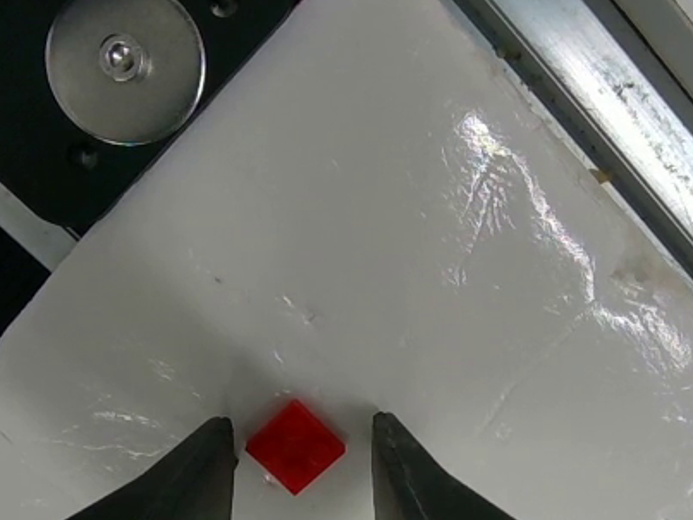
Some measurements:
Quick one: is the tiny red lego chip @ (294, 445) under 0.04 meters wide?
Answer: Yes
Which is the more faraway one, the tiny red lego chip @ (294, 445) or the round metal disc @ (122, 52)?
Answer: My answer is the tiny red lego chip.
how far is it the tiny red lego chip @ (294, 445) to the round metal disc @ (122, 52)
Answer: roughly 0.087 meters
